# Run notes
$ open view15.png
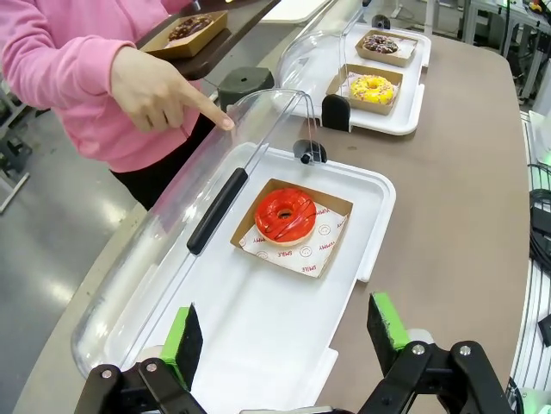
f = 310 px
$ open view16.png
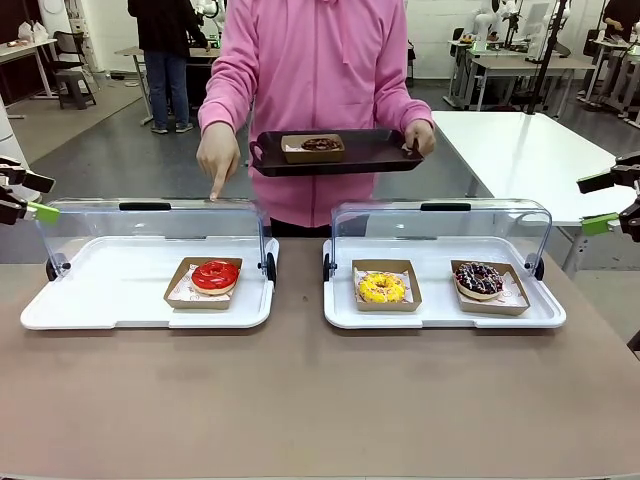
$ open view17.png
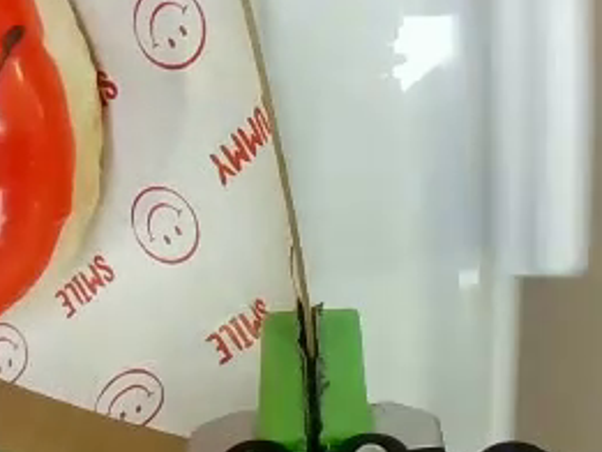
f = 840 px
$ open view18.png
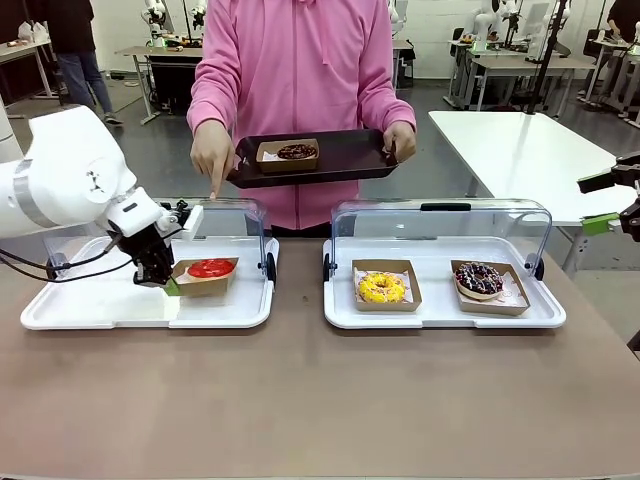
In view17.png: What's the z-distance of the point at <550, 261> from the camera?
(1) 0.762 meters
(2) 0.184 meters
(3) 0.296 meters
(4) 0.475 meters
(2)

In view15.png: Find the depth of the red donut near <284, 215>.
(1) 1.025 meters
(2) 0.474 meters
(2)

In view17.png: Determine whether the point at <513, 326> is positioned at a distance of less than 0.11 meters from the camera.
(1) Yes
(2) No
(2)

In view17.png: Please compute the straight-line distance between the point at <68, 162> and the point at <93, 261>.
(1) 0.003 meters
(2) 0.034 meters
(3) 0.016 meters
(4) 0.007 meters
(2)

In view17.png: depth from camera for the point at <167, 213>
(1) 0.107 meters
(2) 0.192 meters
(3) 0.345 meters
(2)

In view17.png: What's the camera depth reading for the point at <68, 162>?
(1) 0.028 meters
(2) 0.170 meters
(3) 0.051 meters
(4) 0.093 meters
(2)

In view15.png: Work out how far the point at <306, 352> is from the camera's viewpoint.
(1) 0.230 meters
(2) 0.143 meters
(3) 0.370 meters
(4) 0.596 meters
(3)

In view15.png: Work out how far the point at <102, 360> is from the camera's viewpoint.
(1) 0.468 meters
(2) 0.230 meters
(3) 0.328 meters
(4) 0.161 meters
(2)

